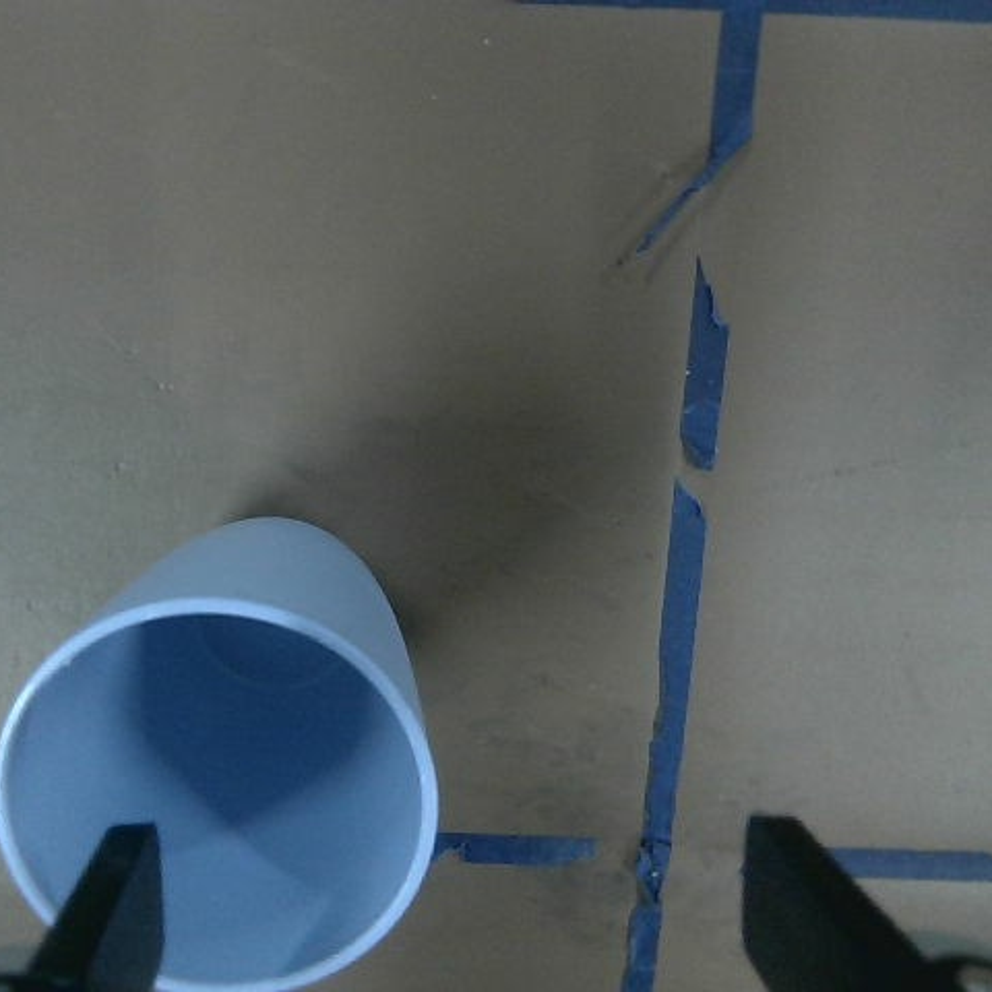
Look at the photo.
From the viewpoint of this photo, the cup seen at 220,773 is 23.6 cm away.
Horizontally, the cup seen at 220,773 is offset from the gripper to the left.
